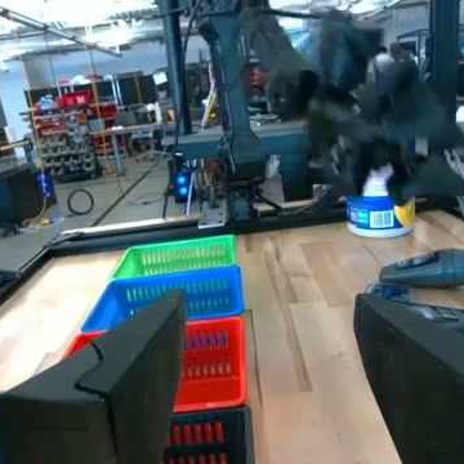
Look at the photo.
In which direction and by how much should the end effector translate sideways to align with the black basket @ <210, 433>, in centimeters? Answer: 2.5 cm left
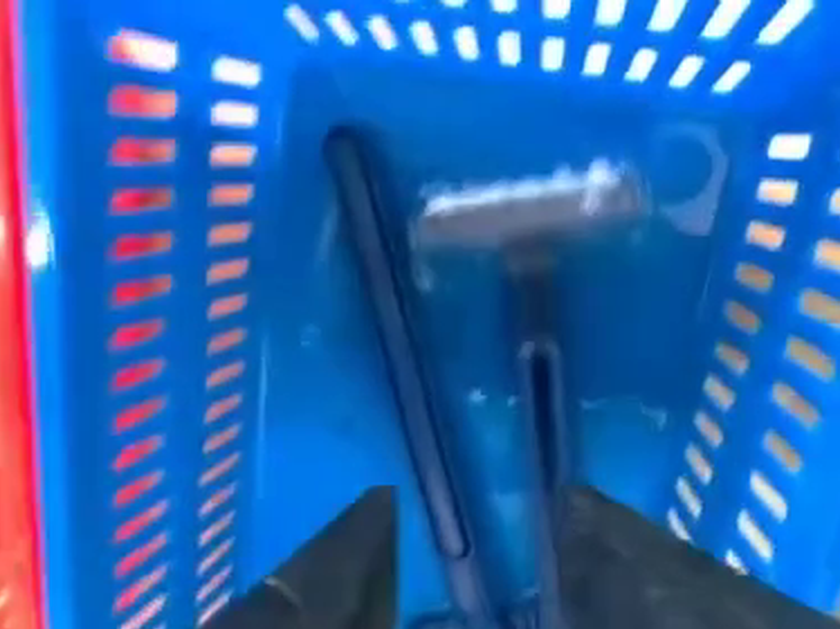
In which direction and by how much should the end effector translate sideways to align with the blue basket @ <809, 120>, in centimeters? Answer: 4.6 cm right
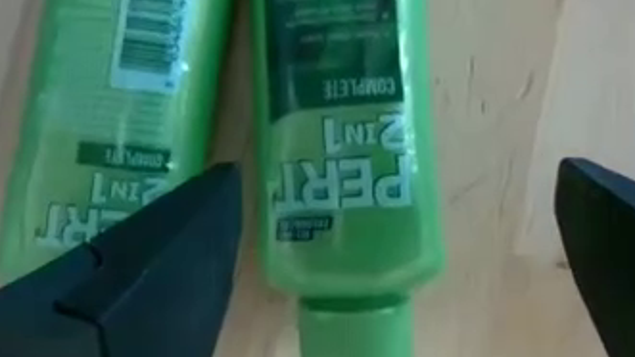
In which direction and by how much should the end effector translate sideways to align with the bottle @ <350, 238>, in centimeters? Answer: 1.2 cm left
